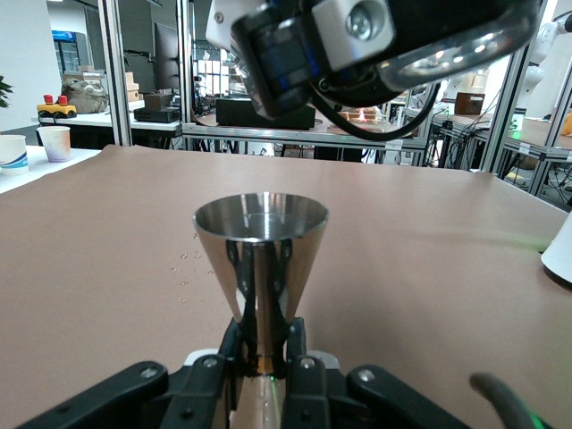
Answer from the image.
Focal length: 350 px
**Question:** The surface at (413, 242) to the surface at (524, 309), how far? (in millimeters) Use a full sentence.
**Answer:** The straight-line distance between the surface at (413, 242) and the surface at (524, 309) is 191 millimeters.

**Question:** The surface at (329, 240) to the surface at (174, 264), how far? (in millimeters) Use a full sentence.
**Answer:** The straight-line distance between the surface at (329, 240) and the surface at (174, 264) is 243 millimeters.

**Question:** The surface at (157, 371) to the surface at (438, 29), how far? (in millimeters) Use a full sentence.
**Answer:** The straight-line distance between the surface at (157, 371) and the surface at (438, 29) is 176 millimeters.

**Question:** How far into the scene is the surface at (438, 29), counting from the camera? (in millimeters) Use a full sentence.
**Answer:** The depth of the surface at (438, 29) is 151 millimeters.

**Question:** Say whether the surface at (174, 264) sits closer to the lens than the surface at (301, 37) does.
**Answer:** No

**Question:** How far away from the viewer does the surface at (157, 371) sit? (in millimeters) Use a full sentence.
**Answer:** The surface at (157, 371) sits 112 millimeters from the camera.

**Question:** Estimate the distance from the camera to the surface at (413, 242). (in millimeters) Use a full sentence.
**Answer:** Seen from the camera, the surface at (413, 242) lies at a depth of 578 millimeters.

